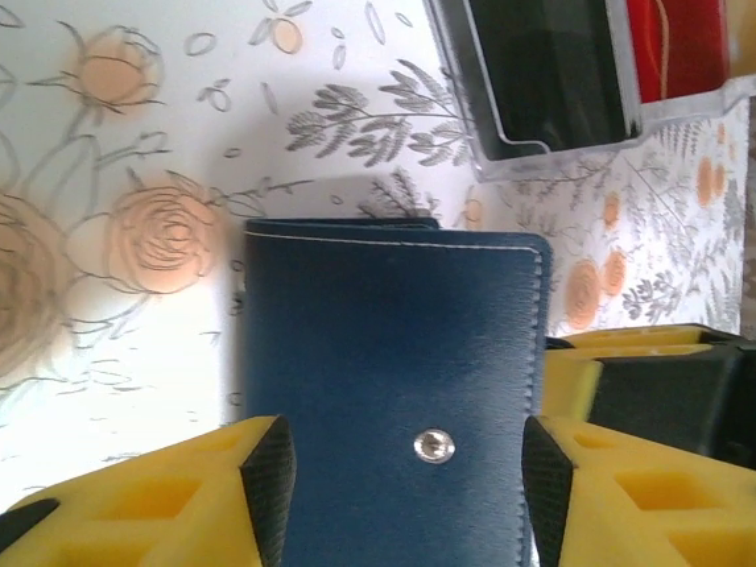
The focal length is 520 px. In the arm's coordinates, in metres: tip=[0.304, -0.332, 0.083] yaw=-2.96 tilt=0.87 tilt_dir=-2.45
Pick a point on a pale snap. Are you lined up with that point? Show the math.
Pale snap: pixel (433, 446)
Spot straight below the gripper: (266, 382)
Error right in the image ≈ 0.025 m
Error up in the image ≈ -0.015 m
Image right, in the arm's axes = (cos(yaw), sin(yaw)) = (cos(-2.96), sin(-2.96)) = (-0.984, -0.181)
Image up, in the arm's axes = (-sin(yaw), cos(yaw)) = (0.181, -0.984)
Move = error right · image right + error up · image up = 0.025 · (-0.984, -0.181) + (-0.015) · (0.181, -0.984) = (-0.027, 0.010) m
Target = tip + move = (0.304, -0.332) + (-0.027, 0.010) = (0.277, -0.322) m
Distance to move = √((-0.027)² + 0.010²) = 0.029 m
Lined up (within 0.02 m)? 0.029 ≥ 0.02, so no
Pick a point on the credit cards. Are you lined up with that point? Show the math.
Credit cards: pixel (678, 7)
Spot straight below the gripper: (266, 382)
Error right in the image ≈ 0.125 m
Error up in the image ≈ 0.109 m
Image right, in the arm's axes = (cos(yaw), sin(yaw)) = (cos(-2.96), sin(-2.96)) = (-0.984, -0.181)
Image up, in the arm's axes = (-sin(yaw), cos(yaw)) = (0.181, -0.984)
Move = error right · image right + error up · image up = 0.125 · (-0.984, -0.181) + 0.109 · (0.181, -0.984) = (-0.103, -0.130) m
Target = tip + move = (0.304, -0.332) + (-0.103, -0.130) = (0.201, -0.462) m
Distance to move = √((-0.103)² + (-0.130)²) = 0.166 m
Lined up (within 0.02 m)? 0.166 ≥ 0.02, so no
